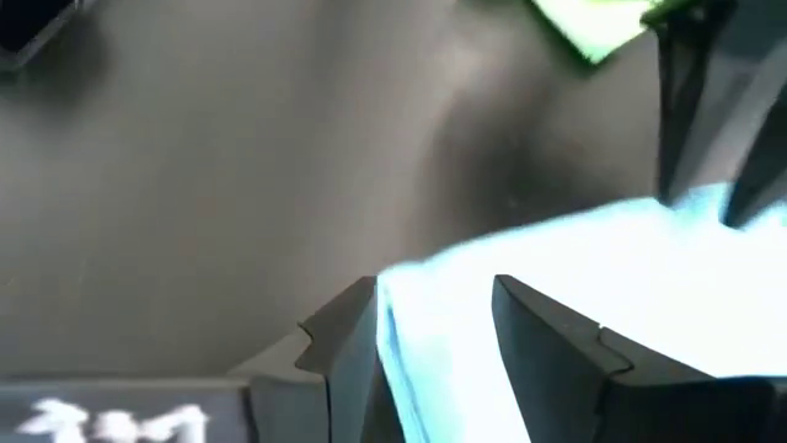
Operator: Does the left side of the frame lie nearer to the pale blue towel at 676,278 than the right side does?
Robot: No.
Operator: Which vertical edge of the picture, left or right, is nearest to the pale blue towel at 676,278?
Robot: Right.
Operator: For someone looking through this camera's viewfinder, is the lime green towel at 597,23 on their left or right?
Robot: Right.
